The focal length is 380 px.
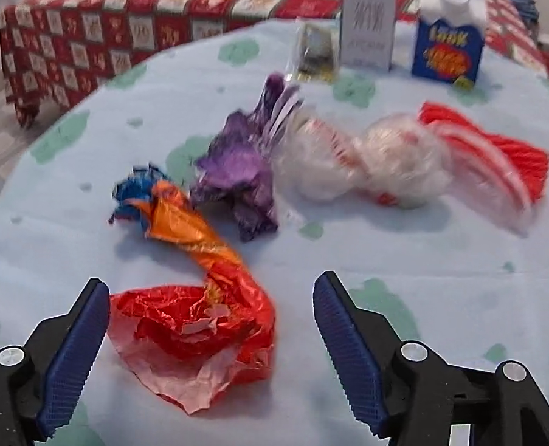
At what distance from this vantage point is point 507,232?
8.08 inches

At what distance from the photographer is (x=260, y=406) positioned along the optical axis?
0.447ft

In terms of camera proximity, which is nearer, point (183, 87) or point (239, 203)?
point (239, 203)

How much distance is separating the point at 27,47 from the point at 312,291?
138.5cm

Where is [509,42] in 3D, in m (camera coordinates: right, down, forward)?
(0.444, -0.303, 0.525)

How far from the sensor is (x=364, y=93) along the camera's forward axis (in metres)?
0.315

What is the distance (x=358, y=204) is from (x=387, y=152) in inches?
1.49

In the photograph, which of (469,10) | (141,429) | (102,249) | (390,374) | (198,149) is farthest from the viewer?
(469,10)

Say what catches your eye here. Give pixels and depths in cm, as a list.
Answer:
- white carton [367, 6]: 31.3 cm
- blue carton [449, 36]: 30.6 cm
- purple wrapper [244, 169]: 18.8 cm
- small packet [313, 54]: 34.6 cm
- red-orange foil wrapper [206, 304]: 14.1 cm

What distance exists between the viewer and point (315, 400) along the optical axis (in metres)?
0.142

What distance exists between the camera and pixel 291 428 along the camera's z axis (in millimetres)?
130

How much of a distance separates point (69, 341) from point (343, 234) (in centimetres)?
15.8

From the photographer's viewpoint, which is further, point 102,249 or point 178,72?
point 178,72

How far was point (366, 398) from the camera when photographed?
0.075m

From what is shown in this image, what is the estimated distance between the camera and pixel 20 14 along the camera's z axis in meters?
0.910

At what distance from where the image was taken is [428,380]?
0.228 ft

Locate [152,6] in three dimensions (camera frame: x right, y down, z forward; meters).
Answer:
(-0.241, -0.453, 0.661)

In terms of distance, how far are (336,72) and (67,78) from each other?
3.328ft
